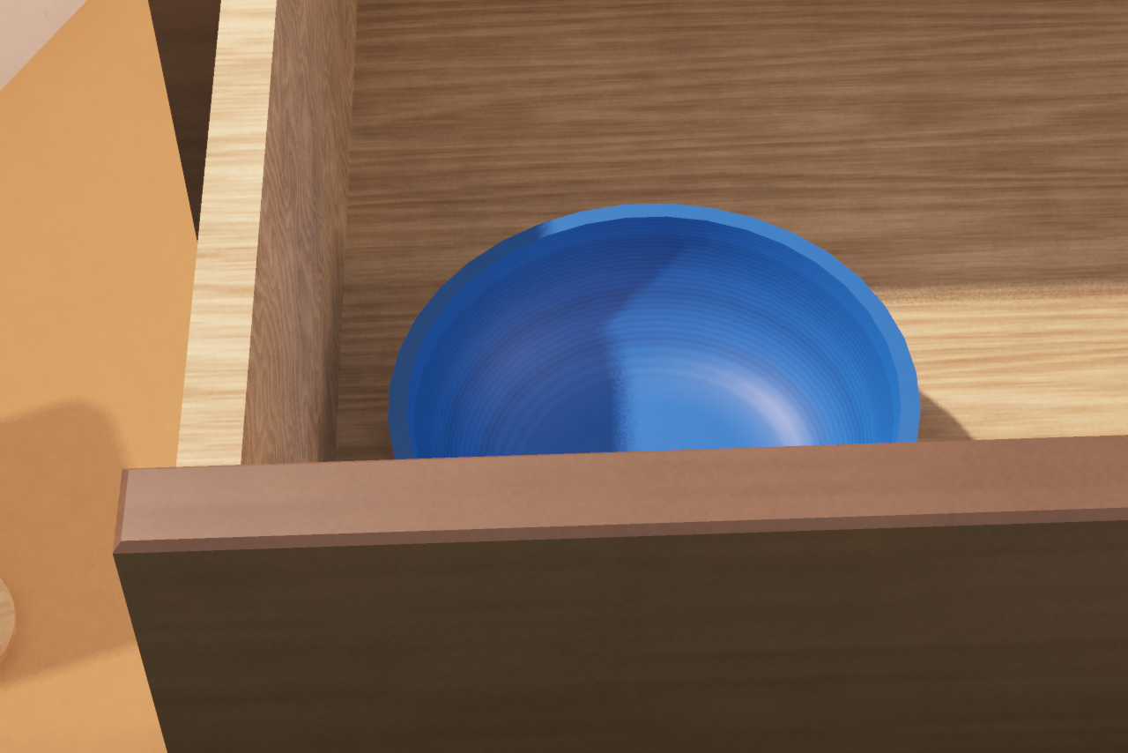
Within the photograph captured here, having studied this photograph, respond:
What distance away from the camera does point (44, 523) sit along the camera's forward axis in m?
1.123

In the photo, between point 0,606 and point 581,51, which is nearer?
point 581,51

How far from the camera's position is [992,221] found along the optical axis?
478 millimetres

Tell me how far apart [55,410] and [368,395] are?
0.730m

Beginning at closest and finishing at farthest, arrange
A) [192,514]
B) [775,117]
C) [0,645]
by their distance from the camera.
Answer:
1. [192,514]
2. [775,117]
3. [0,645]

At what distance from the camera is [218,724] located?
1.074ft

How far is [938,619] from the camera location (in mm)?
313

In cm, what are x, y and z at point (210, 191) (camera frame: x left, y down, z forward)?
(4.8, -2.5, 36.4)

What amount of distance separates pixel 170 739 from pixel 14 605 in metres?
0.785

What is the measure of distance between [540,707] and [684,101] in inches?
7.81

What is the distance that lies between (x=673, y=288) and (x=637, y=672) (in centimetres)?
14.2

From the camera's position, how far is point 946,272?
0.471 meters

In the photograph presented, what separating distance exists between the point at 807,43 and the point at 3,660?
0.653m

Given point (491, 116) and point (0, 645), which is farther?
point (0, 645)

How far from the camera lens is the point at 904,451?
0.998 feet

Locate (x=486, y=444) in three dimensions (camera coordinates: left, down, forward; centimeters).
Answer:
(1.3, 1.1, 44.0)

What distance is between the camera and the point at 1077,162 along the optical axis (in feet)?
1.596

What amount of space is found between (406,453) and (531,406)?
0.037 m

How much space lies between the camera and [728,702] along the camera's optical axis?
1.067 feet

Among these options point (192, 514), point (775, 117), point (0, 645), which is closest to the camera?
point (192, 514)

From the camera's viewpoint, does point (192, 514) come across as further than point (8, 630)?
No

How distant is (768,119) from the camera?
49.6 centimetres

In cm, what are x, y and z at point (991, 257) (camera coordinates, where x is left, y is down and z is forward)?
(-7.5, -2.1, 47.2)
